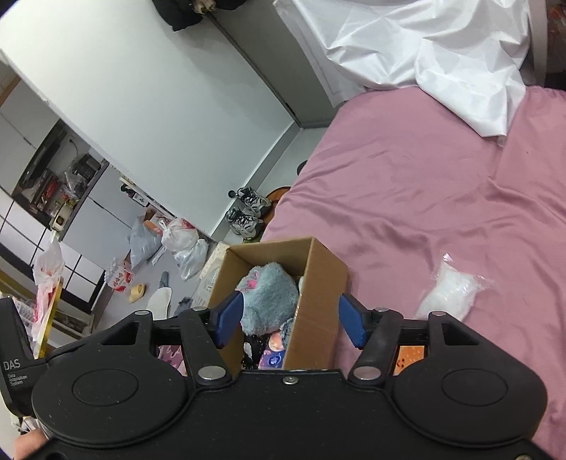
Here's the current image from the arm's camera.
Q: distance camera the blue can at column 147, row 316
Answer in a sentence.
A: The camera can't see the blue can from here.
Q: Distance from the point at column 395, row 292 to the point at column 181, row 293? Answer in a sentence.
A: The segment joining the point at column 181, row 293 and the point at column 395, row 292 has a length of 133.8 cm.
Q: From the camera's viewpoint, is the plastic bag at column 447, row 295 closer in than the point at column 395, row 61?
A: yes
